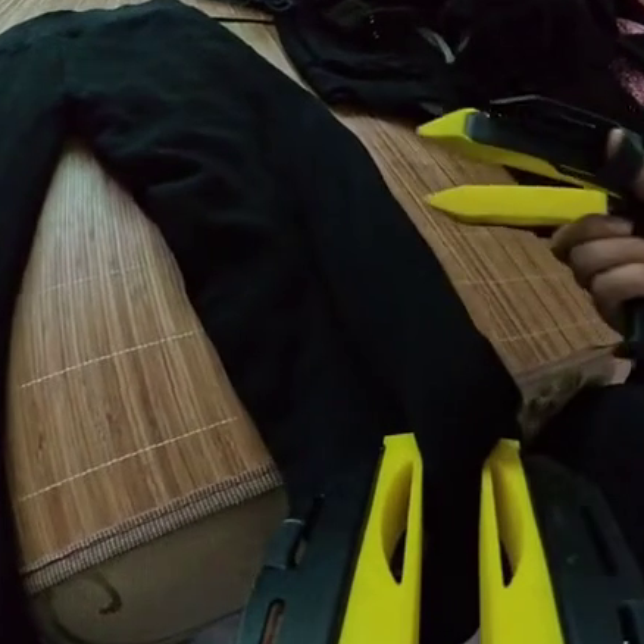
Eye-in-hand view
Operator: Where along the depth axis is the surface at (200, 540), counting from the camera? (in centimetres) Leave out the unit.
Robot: 25.1
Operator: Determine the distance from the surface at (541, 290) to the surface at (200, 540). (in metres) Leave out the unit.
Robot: 0.444
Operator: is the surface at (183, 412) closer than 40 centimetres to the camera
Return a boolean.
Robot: True
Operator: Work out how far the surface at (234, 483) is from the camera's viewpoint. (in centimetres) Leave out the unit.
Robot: 25.4
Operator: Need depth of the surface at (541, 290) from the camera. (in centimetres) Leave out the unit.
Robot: 45.9
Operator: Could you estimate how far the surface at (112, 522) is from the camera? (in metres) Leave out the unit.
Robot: 0.219
